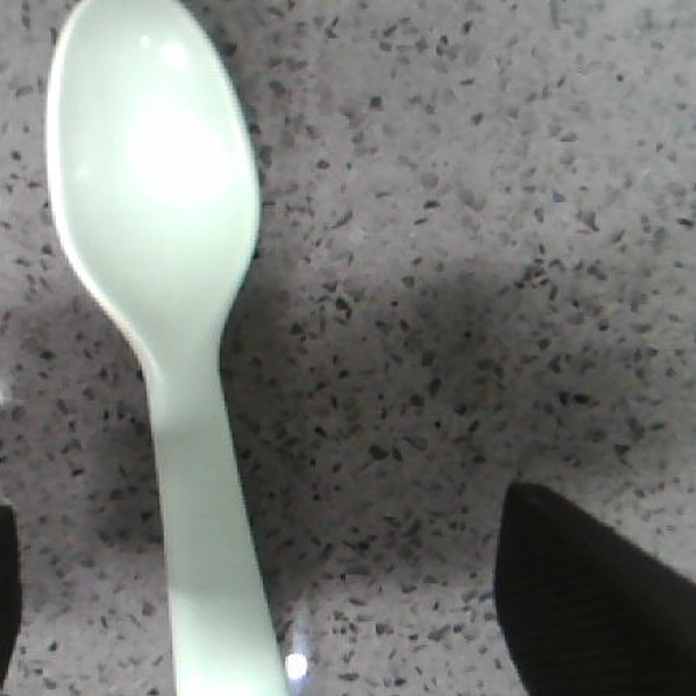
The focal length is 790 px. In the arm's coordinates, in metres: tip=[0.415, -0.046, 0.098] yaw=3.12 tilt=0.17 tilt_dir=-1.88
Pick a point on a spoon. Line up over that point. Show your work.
Spoon: pixel (150, 163)
Where the gripper would land: (248, 488)
Gap right in the image ≈ -0.016 m
Gap up in the image ≈ 0.058 m
Image right, in the arm's axes = (cos(yaw), sin(yaw)) = (cos(3.12), sin(3.12)) = (-1.000, 0.022)
Image up, in the arm's axes = (-sin(yaw), cos(yaw)) = (-0.022, -1.000)
Move = gap right × image right + gap up × image up = -0.016 × (-1.000, 0.022) + 0.058 × (-0.022, -1.000) = (0.015, -0.058) m
New position = tip + move = (0.415, -0.046) + (0.015, -0.058) = (0.430, -0.104) m
Distance to move = √(0.015² + (-0.058)²) = 0.060 m
Lined up before moving (within 0.02 m)? 0.060 ≥ 0.02, so no
